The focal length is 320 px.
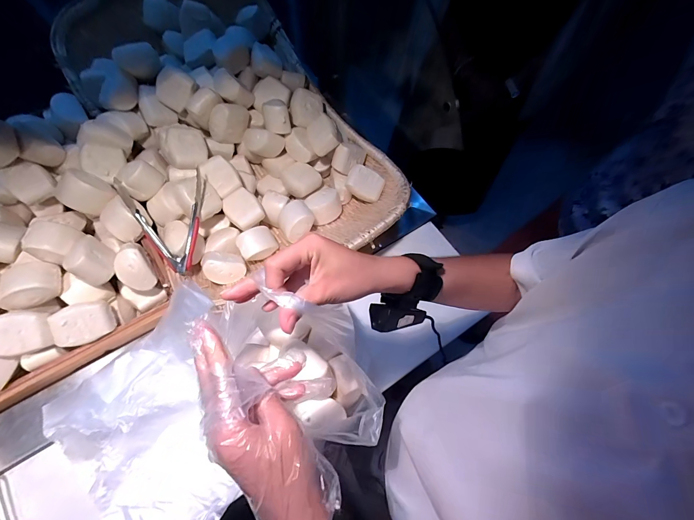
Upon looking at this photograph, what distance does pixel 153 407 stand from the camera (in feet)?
1.825

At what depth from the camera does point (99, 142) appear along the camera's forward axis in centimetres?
62.7

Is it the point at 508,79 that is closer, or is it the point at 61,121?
the point at 61,121

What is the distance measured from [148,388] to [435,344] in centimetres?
53.6

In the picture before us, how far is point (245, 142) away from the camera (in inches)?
28.40

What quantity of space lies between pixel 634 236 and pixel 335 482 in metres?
0.308

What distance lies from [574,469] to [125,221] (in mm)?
723

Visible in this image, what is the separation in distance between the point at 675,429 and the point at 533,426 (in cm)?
10.0

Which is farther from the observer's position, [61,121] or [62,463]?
[61,121]

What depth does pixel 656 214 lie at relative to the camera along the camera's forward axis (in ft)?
0.818

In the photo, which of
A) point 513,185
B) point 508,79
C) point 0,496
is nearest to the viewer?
point 0,496

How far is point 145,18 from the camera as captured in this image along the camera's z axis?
2.436 ft

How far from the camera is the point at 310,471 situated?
0.235 meters

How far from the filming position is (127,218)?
604mm

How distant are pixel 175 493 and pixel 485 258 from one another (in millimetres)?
618

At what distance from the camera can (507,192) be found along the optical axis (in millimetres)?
1406

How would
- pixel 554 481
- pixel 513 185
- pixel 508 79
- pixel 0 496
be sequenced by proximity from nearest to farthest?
1. pixel 554 481
2. pixel 0 496
3. pixel 508 79
4. pixel 513 185

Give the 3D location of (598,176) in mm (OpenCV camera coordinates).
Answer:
(587, -195, 745)

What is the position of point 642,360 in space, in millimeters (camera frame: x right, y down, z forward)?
(184, 63, 199)

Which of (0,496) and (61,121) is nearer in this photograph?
(0,496)

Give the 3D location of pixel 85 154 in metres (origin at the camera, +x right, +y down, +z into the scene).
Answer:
(-0.505, -0.204, 0.614)

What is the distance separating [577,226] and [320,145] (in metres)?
0.651

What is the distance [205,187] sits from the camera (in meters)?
0.656
